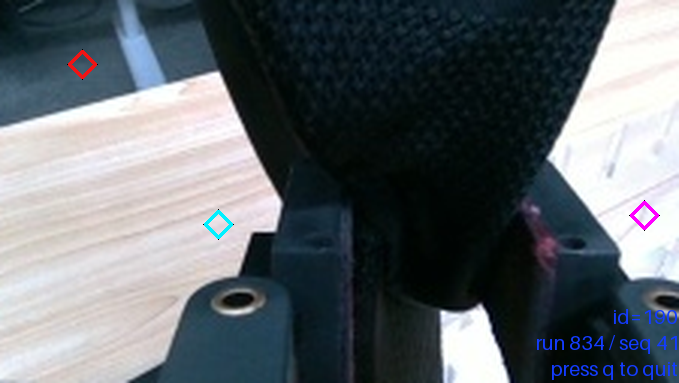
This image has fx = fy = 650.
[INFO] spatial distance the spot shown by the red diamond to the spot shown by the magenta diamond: 1536 mm
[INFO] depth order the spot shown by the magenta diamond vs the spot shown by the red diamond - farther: The spot shown by the red diamond
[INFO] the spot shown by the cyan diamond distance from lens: 350 mm
